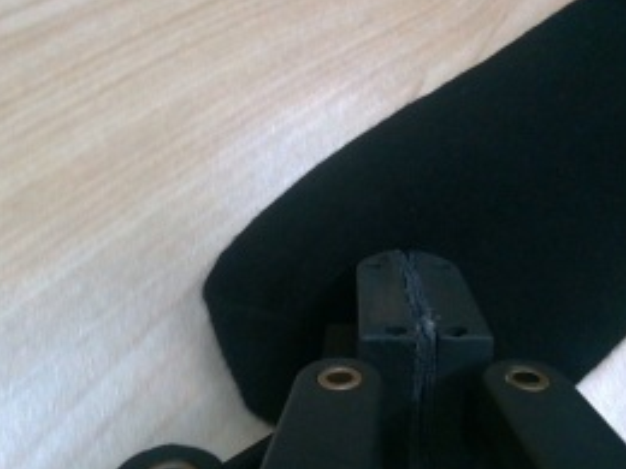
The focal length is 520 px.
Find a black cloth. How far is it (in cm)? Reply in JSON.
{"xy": [576, 167], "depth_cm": 13.4}
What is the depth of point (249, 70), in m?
0.136
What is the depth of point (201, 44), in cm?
13.7
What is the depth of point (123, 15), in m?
0.138
